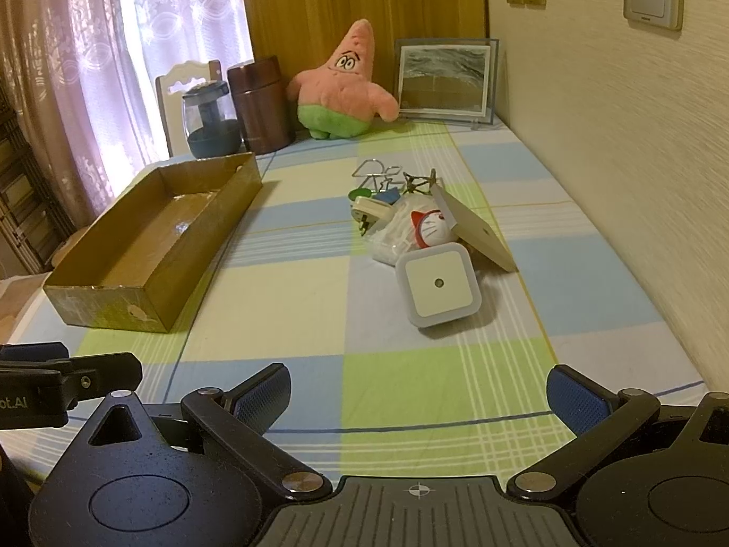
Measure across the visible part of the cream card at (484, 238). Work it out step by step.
Physical size ≈ 10.5 cm
Opposite edges: (434, 199), (515, 263)
Size in pixels = √((515 - 434)² + (263 - 199)²) = 103 px
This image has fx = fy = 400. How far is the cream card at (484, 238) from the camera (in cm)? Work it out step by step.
Distance = focal length × physical size / size in pixels = 400 × 10.5 / 103 = 40.8 cm
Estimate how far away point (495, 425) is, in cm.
26.6
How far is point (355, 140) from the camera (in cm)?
73.6
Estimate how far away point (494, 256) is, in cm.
38.1
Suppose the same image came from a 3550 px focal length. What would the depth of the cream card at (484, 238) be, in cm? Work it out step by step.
Distance = focal length × physical size / size in pixels = 3550 × 10.5 / 103 = 361.9 cm
